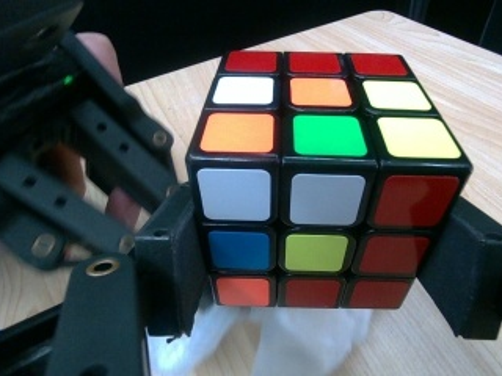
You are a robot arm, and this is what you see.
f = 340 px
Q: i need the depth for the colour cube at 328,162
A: 6.0 cm.
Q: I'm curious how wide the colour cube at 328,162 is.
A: 5.1 cm.
